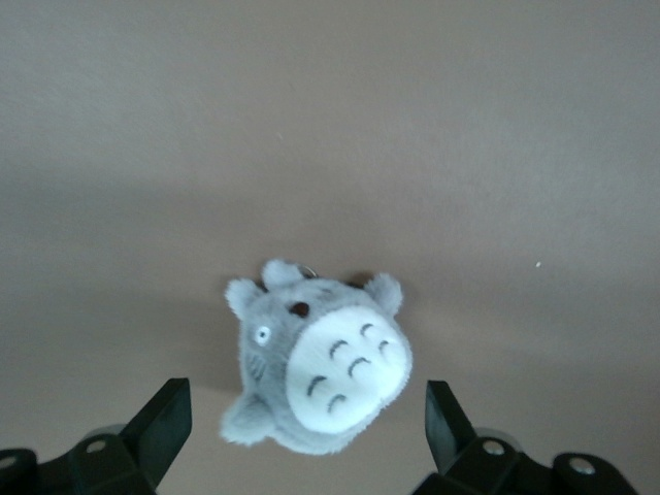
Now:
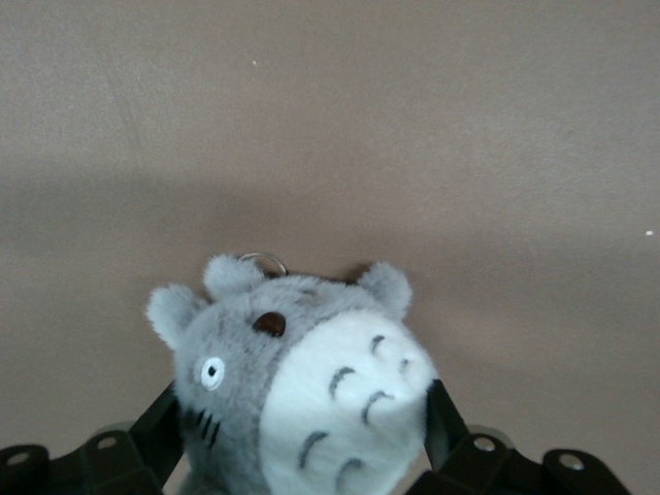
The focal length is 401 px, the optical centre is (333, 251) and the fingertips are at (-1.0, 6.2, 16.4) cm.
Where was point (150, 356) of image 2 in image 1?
[223, 323]
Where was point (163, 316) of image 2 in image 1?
[235, 298]
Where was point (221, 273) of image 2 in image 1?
[275, 274]
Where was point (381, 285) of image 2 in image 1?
[378, 289]
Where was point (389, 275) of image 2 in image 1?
[385, 283]
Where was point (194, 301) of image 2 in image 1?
[255, 290]
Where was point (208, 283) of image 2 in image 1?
[266, 279]
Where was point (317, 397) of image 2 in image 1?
[321, 356]
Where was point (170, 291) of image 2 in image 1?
[241, 282]
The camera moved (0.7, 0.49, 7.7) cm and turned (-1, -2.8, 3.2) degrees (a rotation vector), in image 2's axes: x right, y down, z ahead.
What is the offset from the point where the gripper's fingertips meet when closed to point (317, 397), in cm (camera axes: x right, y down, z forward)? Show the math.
Match in image 1: (321, 356)
Lens distortion: small
Without the rotation = (321, 356) rotated by (1, 2.8, -3.2) degrees = (346, 349)
Parallax in y = 349 - 397 = -48 px
Pixels from centre = 349 - 251 = 98 px
Depth = (focal length * move down - pixels from centre * move ahead) / parallax = (401 * 0.49 - 98 * 7.7) / (-48) = (196.49 - 754.6) / (-48) = -558.11 / (-48) = 11.6 cm
Right of the camera = (x - centre x) * depth / focal length = (317 - 333) * 11.6 / 401 = -0.5 cm
Down from the camera = (y - centre y) * depth / focal length = (397 - 251) * 11.6 / 401 = 4.2 cm
From the fingertips = (right, down, depth) - fingertips = (-0.5, 4.2, 11.6) - (-1.0, 6.2, 16.4) = (0.5, -2.0, -4.8) cm
Between the fingers? no
